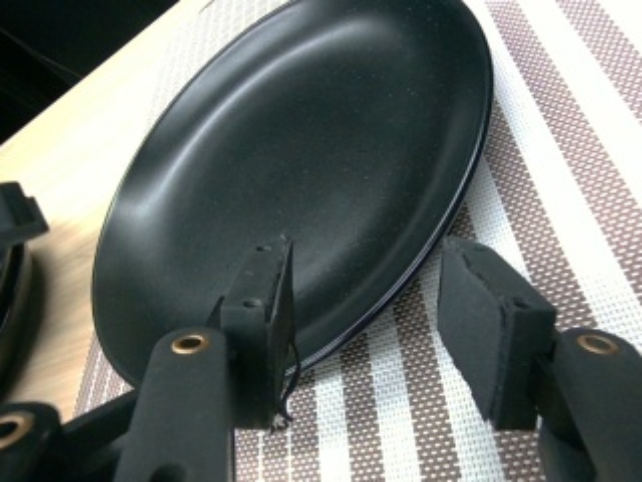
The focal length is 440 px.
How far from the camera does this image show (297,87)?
0.23 m

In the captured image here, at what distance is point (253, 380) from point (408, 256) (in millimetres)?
68

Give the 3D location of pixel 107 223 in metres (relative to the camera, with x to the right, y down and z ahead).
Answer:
(-0.118, -0.009, 0.243)

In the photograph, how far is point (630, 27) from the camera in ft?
0.49

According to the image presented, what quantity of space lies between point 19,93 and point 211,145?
5.346 ft

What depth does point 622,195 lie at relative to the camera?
0.13 meters

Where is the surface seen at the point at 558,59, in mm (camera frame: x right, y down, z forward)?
(89, -68, 160)

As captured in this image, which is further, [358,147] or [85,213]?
[85,213]

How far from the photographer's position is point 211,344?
0.07m

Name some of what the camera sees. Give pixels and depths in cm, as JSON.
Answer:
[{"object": "striped placemat", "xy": [606, 181], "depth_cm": 13.1}]

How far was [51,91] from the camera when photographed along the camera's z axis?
1.58 metres

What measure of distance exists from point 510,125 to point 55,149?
1.536 feet

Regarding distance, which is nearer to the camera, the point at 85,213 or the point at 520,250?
the point at 520,250

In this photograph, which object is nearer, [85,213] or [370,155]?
[370,155]

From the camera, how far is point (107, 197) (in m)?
0.33

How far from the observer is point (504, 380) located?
72 millimetres

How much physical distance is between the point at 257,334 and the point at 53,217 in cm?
37.4

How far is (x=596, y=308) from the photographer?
117mm
